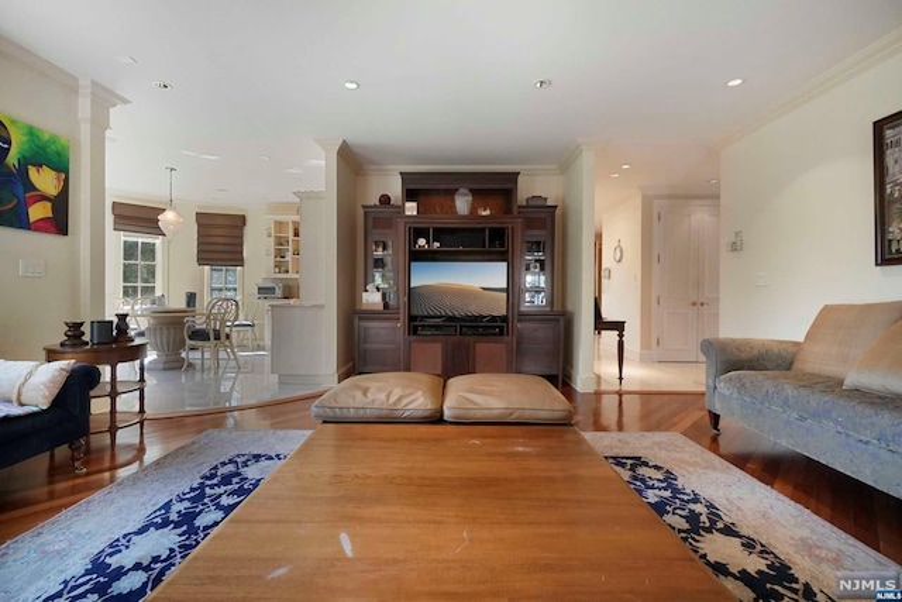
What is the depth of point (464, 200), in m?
4.660
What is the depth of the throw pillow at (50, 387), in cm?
199.1
